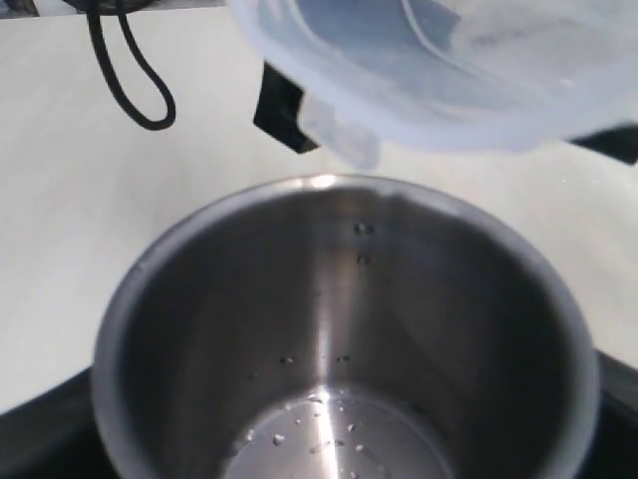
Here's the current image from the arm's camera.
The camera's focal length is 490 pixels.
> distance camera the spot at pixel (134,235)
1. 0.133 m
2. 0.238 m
2
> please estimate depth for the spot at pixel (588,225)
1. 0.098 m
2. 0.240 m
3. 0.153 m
2
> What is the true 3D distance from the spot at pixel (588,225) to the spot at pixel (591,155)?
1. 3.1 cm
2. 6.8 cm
2
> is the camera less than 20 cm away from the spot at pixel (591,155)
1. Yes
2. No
2
